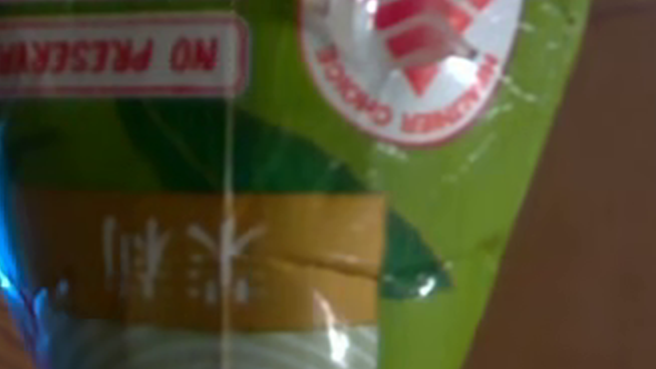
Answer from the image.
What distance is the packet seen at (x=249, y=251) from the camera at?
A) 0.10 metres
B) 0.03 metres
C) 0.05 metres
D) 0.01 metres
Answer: C)
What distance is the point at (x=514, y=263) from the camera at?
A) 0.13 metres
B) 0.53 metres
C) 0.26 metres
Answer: C)
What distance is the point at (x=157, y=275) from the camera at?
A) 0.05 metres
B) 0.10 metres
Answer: A)
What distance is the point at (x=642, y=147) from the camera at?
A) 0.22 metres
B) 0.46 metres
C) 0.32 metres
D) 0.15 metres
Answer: A)
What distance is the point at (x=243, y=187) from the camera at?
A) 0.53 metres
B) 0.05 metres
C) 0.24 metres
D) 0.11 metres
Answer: B)
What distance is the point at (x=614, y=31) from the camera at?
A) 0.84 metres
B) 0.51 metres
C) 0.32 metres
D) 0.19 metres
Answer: D)
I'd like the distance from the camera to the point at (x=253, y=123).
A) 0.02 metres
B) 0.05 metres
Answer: B)
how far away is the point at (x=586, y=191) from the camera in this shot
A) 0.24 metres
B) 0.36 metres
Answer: A)
